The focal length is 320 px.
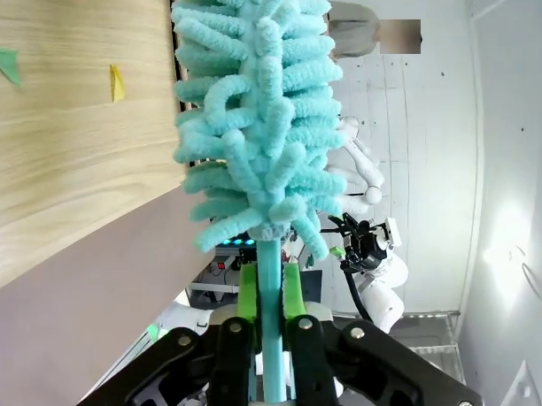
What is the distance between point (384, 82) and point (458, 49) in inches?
35.32

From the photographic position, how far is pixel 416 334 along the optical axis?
12.104ft

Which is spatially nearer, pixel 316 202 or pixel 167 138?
pixel 316 202

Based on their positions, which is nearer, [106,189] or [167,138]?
[106,189]

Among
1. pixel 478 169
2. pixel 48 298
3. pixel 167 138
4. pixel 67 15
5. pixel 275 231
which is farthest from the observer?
pixel 478 169

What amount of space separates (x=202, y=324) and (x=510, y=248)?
2649 millimetres

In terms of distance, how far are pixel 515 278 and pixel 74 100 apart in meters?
2.956

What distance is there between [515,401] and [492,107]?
2.614m

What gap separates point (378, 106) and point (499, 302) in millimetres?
2314

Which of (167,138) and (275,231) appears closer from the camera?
(275,231)

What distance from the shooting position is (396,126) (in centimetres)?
315.3

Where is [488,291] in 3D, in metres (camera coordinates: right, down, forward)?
(2.228, 0.898, 2.678)

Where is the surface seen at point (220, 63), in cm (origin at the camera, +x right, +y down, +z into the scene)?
(-1.8, -4.9, 10.5)

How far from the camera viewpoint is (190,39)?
0.103 meters

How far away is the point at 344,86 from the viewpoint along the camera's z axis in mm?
3182

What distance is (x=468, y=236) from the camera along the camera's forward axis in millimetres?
3245

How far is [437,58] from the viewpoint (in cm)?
275.3

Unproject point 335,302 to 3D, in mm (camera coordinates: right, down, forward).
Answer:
(847, 1305, 4047)

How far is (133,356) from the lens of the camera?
0.821 metres

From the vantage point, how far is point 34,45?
0.137 metres

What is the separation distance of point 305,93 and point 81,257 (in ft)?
1.922

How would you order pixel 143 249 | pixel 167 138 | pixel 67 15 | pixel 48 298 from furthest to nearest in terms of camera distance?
1. pixel 143 249
2. pixel 48 298
3. pixel 167 138
4. pixel 67 15

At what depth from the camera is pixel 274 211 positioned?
0.111m
